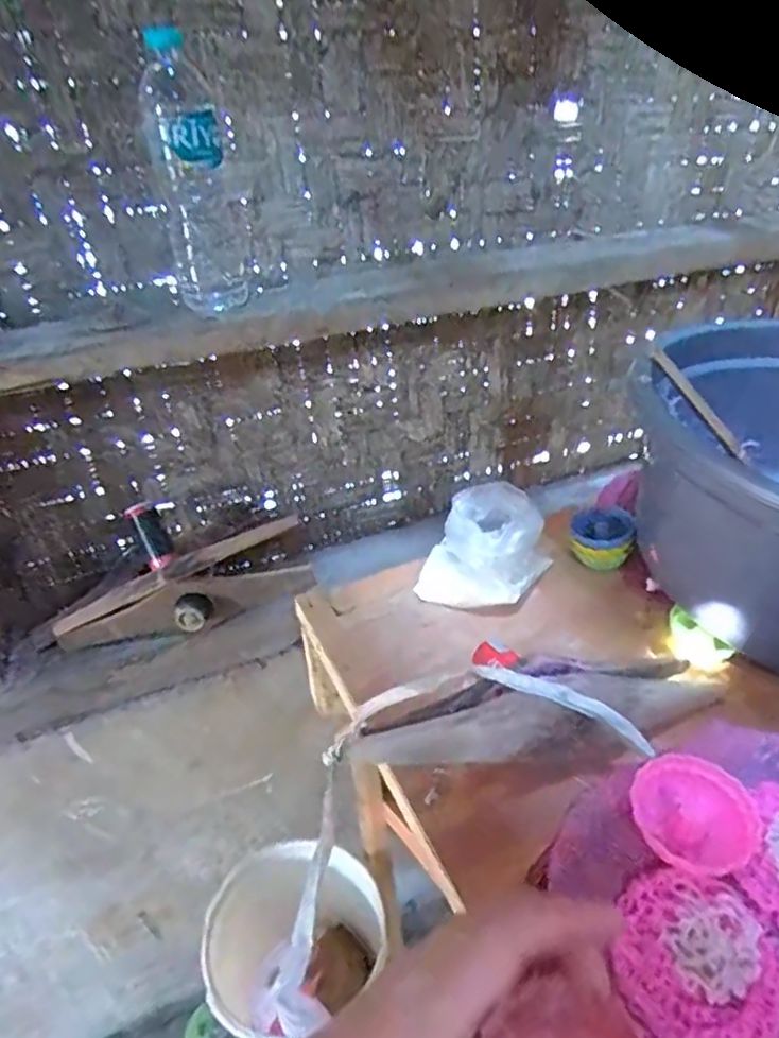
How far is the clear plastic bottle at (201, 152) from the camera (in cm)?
63.0
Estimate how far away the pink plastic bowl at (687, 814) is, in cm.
35.8
